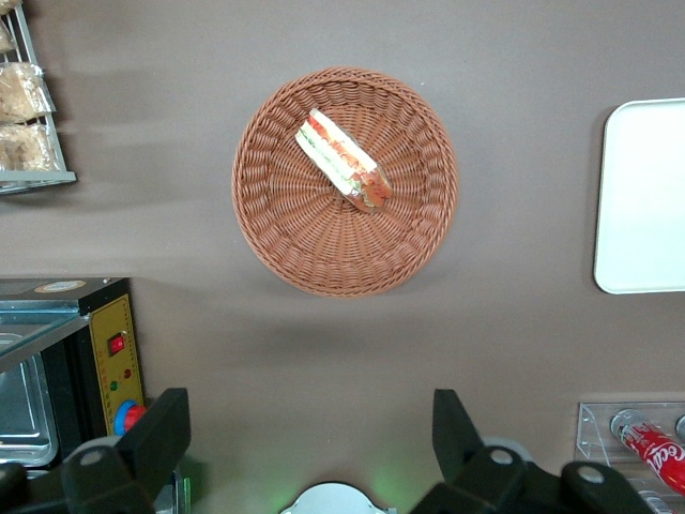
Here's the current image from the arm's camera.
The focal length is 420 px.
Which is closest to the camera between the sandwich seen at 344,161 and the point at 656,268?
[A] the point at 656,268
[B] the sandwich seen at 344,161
[B] the sandwich seen at 344,161
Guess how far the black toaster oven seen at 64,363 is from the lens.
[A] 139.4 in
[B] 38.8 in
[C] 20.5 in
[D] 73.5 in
[C] 20.5 in
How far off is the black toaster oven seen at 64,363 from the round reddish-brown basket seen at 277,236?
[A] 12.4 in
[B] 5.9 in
[A] 12.4 in
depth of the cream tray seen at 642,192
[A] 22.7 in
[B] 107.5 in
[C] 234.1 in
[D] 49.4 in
[A] 22.7 in
